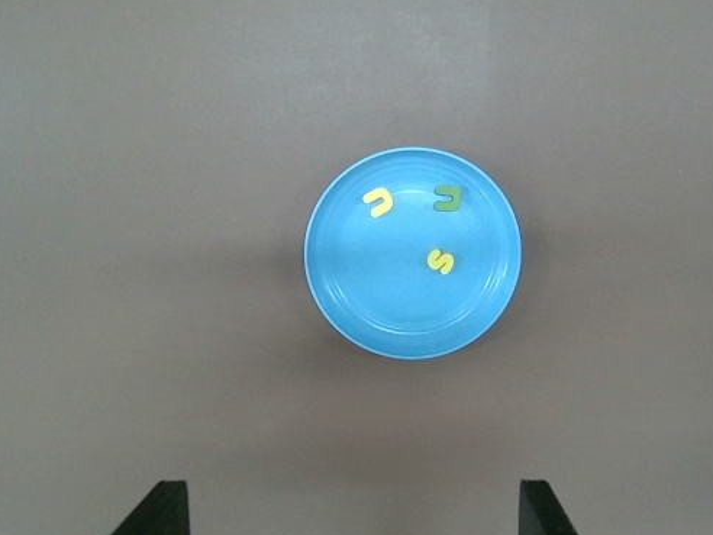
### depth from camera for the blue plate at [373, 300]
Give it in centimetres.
54.0 centimeters.

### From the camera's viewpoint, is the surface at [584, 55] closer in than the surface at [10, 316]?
Yes.

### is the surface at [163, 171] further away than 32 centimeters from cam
Yes.

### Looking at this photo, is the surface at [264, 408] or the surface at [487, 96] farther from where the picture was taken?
The surface at [264, 408].

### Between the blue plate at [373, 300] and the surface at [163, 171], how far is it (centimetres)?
22.8 centimeters.

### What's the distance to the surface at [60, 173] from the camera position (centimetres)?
53.4 centimeters.

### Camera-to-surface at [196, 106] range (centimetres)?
51.4 centimeters.

